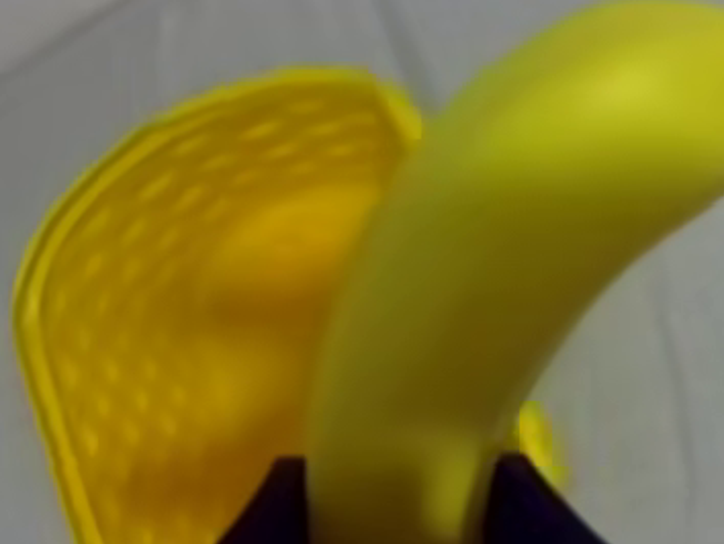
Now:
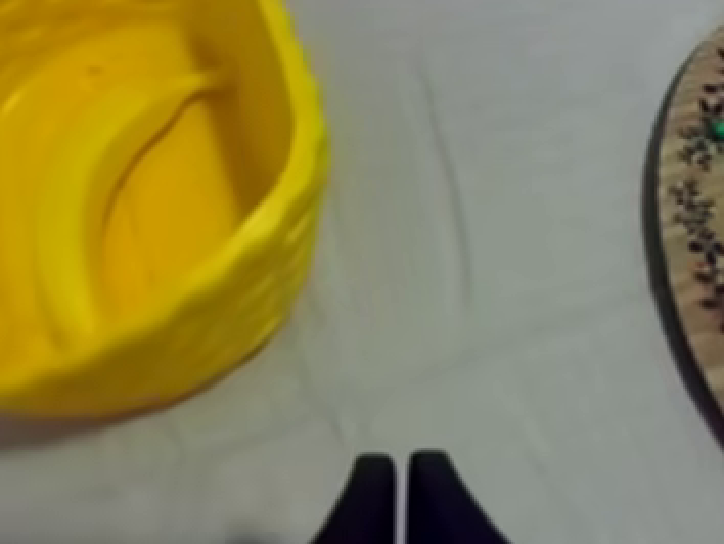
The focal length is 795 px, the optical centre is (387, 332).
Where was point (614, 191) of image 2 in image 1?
out of view
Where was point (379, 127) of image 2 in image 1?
[608, 316]
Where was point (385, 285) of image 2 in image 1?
[611, 496]
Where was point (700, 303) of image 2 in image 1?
out of view
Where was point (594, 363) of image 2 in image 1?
out of view
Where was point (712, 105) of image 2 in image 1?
out of view
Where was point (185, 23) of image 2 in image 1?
[389, 186]
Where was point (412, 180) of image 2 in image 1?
[640, 382]
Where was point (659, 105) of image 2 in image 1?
out of view
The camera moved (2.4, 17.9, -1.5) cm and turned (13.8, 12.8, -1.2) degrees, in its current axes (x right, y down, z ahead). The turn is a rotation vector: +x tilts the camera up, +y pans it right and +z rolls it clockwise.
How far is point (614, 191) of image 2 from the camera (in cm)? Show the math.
In image 1: out of view, so can't triangulate
Depth ~ 35.3 cm
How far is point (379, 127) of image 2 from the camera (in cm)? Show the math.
In image 1: (608, 316)
Lens distortion: small
Corrected for the turn = (608, 316) rotated by (-13.8, -12.8, 1.2) degrees = (426, 511)
Parallax in y = 511 - 127 = 384 px
Pixels from centre = 511 - 332 = 179 px
Depth = (focal length * move down - pixels from centre * move ahead) / parallax = (795 * 17.9 - 179 * (-1.5)) / 384 = (14230.5 - (-268.5)) / 384 = 14499 / 384 = 37.8 cm
